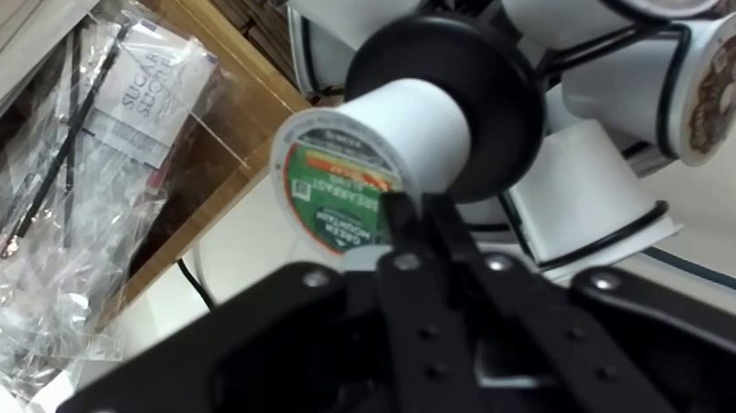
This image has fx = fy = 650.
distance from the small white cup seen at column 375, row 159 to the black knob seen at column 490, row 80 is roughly 0.05 m
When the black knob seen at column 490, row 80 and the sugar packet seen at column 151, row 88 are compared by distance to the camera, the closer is the black knob.
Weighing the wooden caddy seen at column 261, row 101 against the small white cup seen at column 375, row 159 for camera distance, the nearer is the small white cup.
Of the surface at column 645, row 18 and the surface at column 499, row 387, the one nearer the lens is the surface at column 499, row 387.
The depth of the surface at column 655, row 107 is 0.22 m.
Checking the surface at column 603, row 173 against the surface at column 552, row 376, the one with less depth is the surface at column 552, row 376.
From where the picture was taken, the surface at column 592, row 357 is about 0.10 m away.
